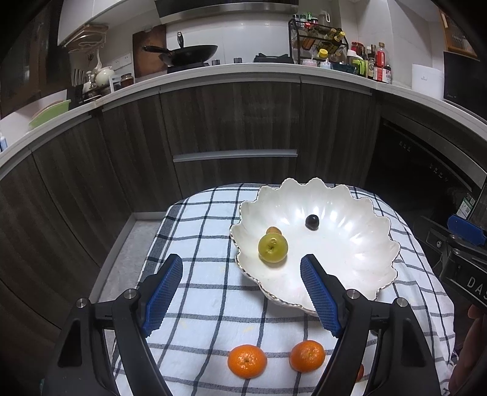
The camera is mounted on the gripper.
1. Does the green apple at (273,245) measure less than 2.8cm from side to side? (yes/no)
no
